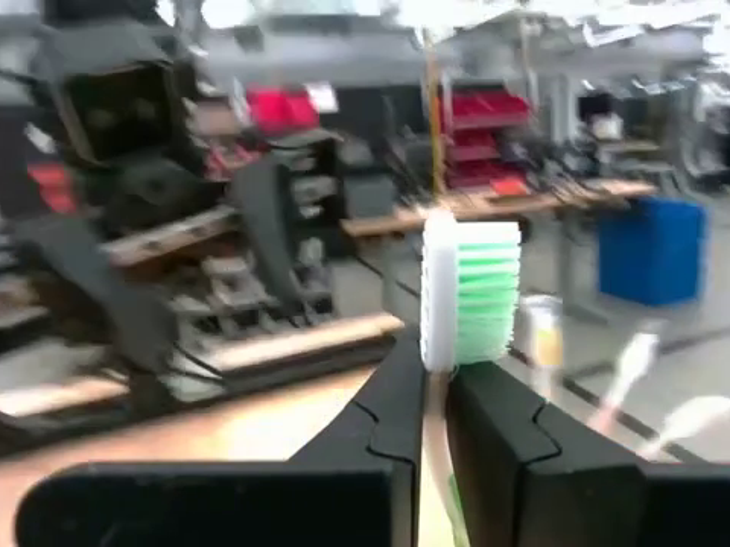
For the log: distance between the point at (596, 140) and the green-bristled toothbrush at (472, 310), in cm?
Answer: roughly 512.4 centimeters
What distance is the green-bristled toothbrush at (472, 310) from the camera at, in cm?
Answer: roughly 8.5 centimeters
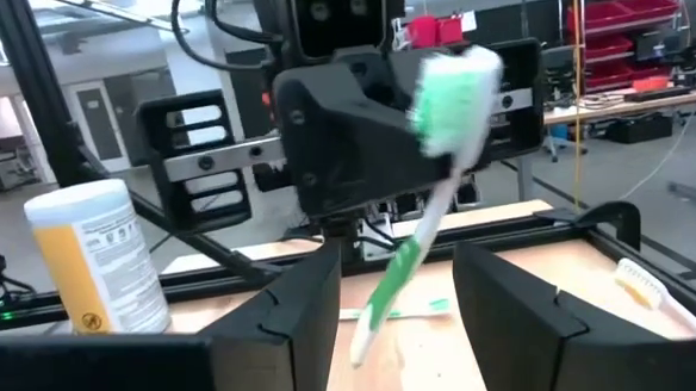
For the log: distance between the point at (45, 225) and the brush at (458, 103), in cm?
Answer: roughly 53.1 centimeters
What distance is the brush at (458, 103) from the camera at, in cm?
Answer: roughly 8.1 centimeters
